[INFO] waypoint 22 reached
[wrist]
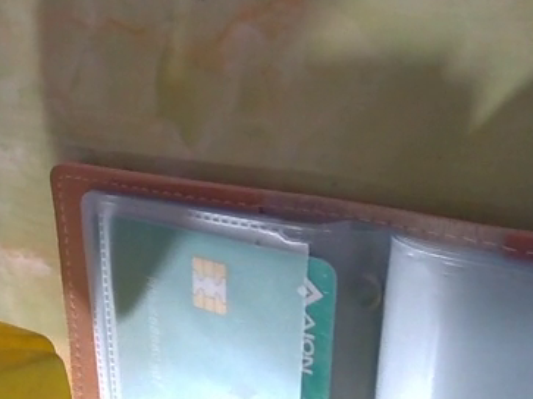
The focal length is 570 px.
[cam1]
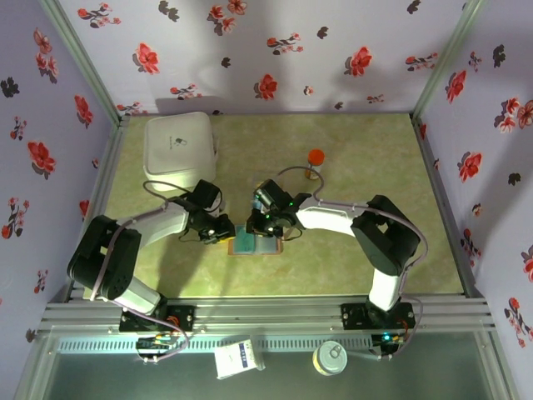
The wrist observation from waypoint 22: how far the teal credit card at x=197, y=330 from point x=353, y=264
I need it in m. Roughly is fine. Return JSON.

{"answer_m": 0.04}

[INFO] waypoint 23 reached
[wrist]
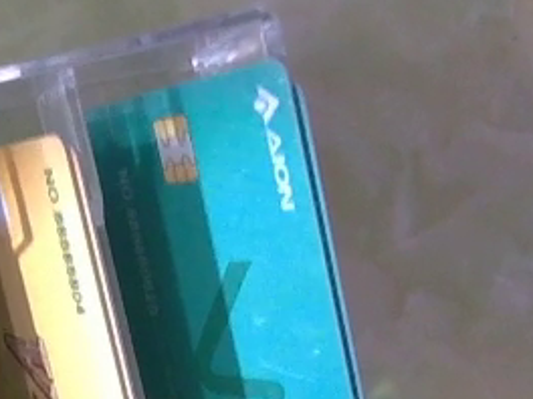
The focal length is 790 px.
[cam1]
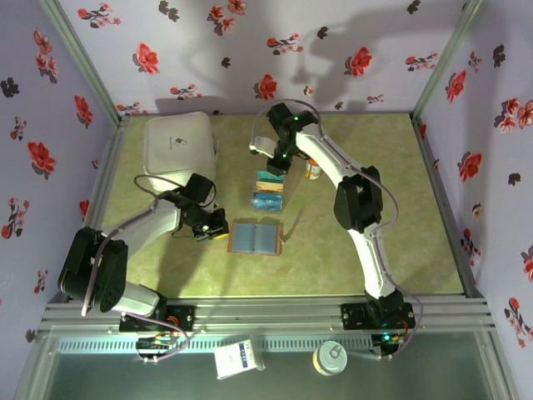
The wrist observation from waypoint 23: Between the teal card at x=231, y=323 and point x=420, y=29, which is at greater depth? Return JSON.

{"answer": "point x=420, y=29"}

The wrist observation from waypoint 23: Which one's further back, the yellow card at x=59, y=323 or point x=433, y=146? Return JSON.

{"answer": "point x=433, y=146"}

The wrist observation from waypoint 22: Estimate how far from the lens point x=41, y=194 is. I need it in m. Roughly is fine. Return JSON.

{"answer_m": 0.15}

